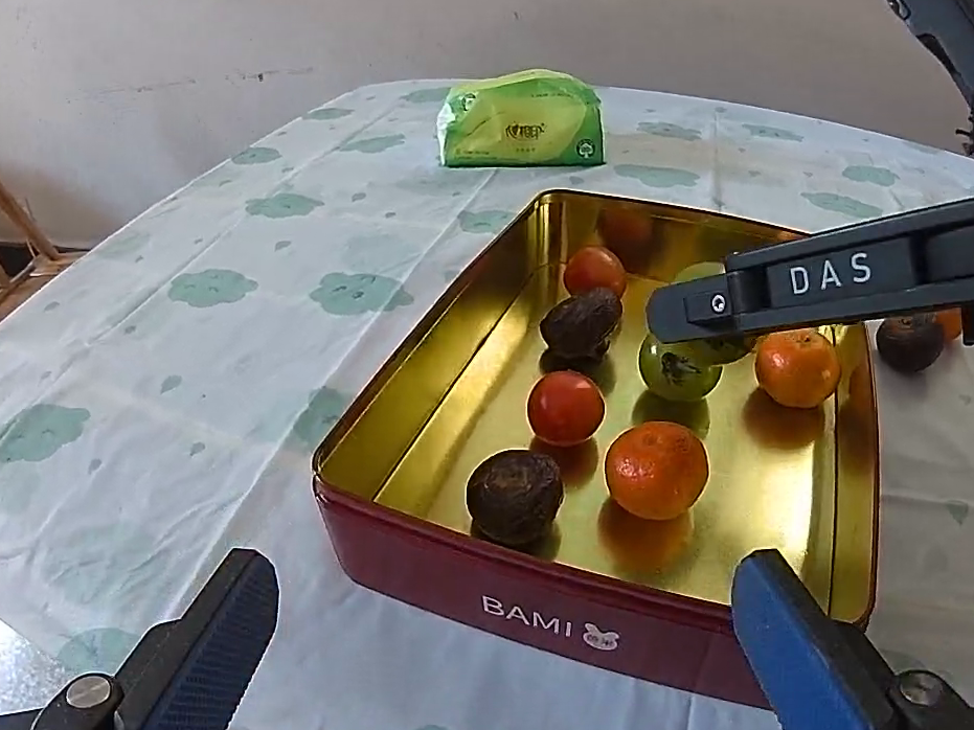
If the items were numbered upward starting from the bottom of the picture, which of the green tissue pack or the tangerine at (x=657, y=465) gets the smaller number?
the tangerine

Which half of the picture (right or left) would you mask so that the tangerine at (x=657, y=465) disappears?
right

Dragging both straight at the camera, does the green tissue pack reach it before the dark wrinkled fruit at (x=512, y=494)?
no

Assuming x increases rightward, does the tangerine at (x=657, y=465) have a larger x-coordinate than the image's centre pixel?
yes

